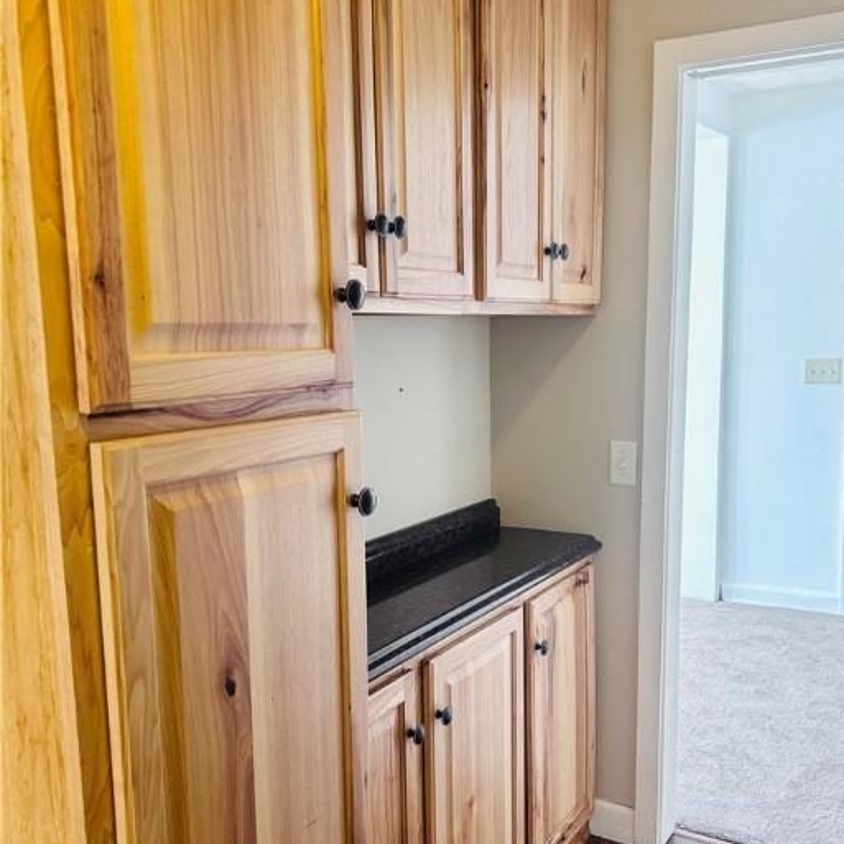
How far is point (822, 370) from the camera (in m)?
4.574
